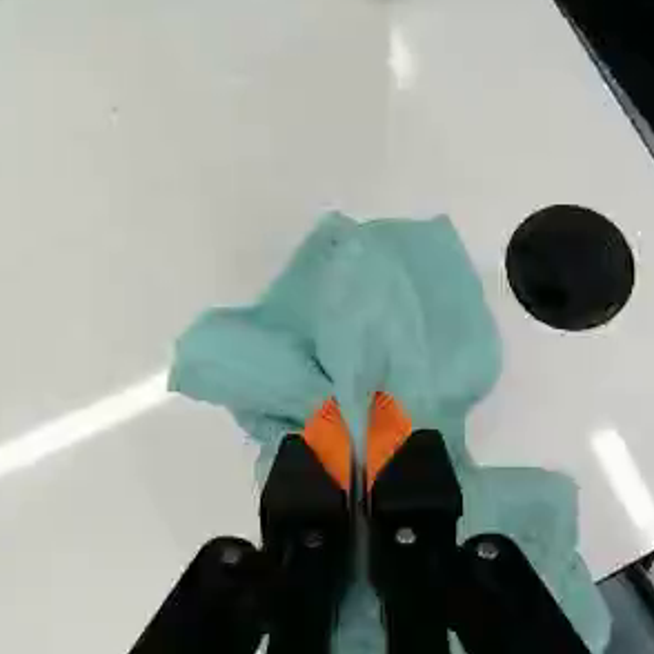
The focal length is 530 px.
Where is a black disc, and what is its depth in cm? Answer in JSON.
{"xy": [570, 263], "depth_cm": 36.9}
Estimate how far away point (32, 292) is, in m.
0.363
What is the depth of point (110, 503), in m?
0.338
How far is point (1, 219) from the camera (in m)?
0.373
